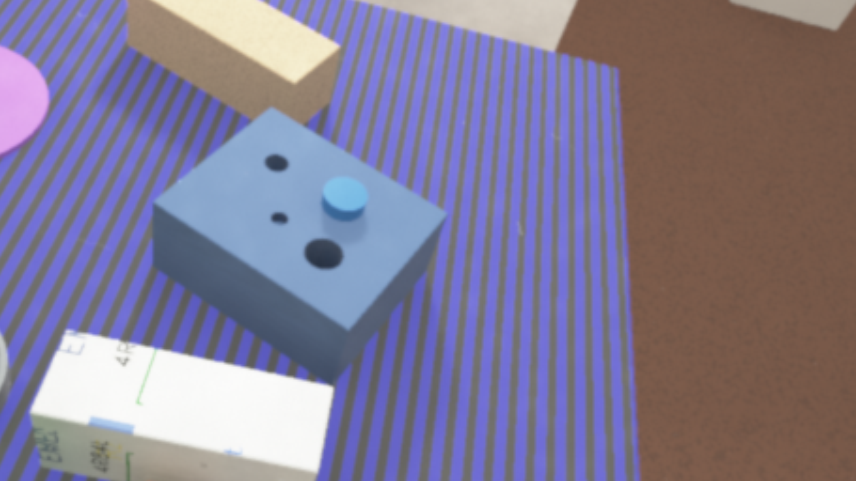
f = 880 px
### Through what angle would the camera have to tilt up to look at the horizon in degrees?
48

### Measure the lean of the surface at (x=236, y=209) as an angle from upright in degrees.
90

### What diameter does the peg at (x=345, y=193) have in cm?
2.2

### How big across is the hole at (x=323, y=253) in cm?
1.9

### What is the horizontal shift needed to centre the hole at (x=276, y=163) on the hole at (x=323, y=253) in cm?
6.0

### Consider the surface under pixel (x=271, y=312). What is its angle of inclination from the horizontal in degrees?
90

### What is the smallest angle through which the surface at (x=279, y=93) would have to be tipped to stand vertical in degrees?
0

